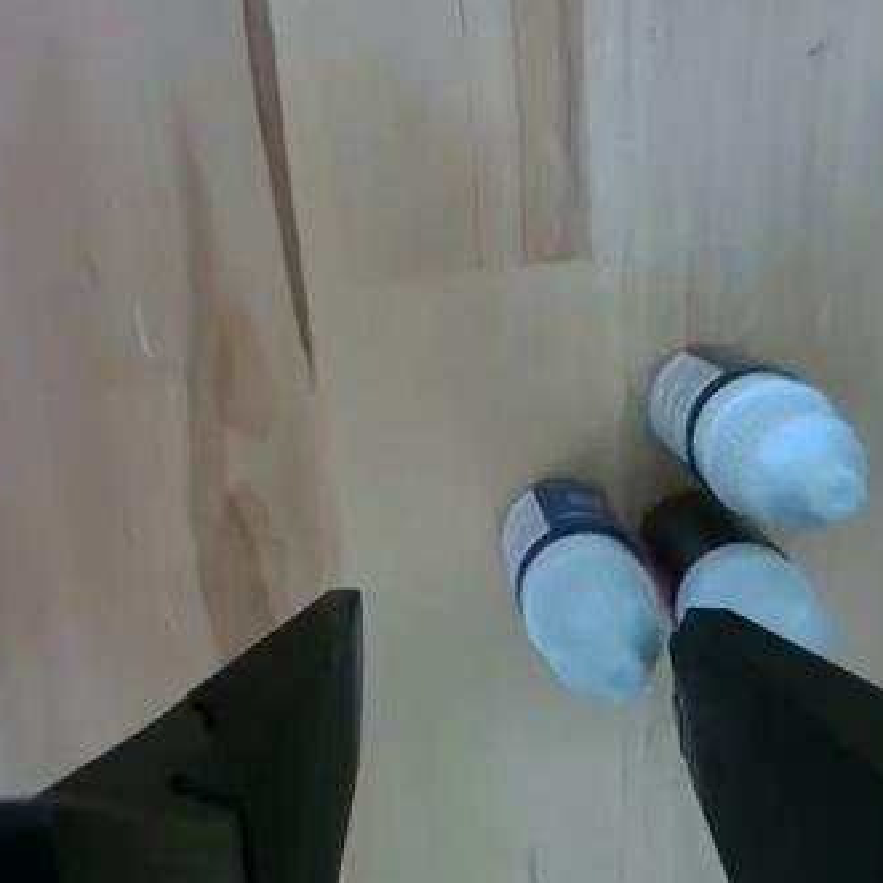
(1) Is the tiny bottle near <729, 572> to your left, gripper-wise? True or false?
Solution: false
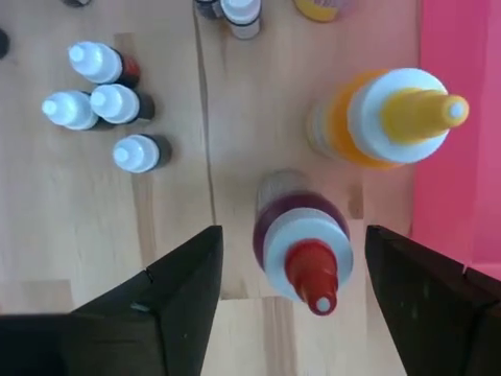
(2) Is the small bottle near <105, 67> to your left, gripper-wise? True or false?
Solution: true
